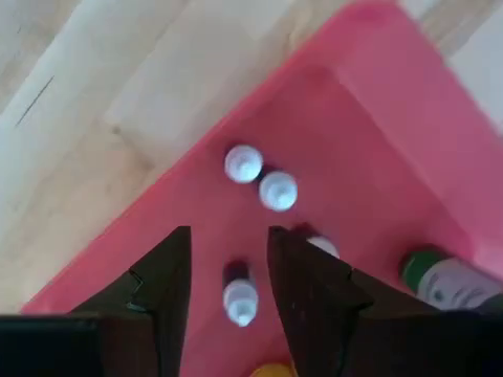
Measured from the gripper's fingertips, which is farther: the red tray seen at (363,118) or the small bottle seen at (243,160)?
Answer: red tray
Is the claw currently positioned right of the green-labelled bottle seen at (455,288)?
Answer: Nope.
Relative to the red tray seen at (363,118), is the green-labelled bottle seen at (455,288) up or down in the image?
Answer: down
